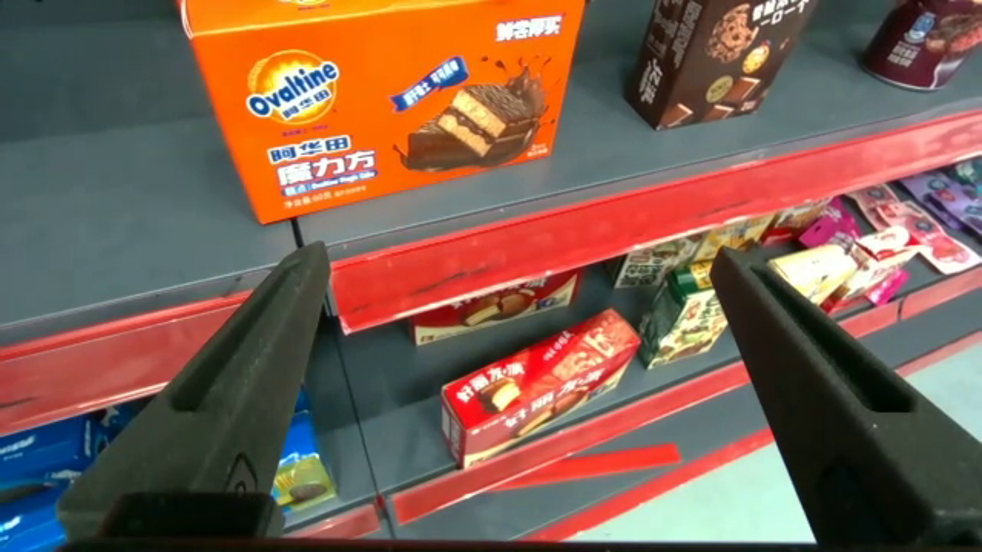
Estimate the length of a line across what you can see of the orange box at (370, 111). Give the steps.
Real span ~ 16.8 cm
Endpoints: (215, 111), (559, 111)
Span in the image = 559 - 215 = 344 px
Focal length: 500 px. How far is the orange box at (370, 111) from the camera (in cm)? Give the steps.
Distance from the camera = focal length * real span / span in the image = 500 * 16.8 / 344 = 24.4 cm
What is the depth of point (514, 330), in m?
0.685
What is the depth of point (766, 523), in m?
1.186
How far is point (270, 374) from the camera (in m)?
0.088
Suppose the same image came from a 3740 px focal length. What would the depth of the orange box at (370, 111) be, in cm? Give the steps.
Distance from the camera = focal length * real span / span in the image = 3740 * 16.8 / 344 = 182.7 cm
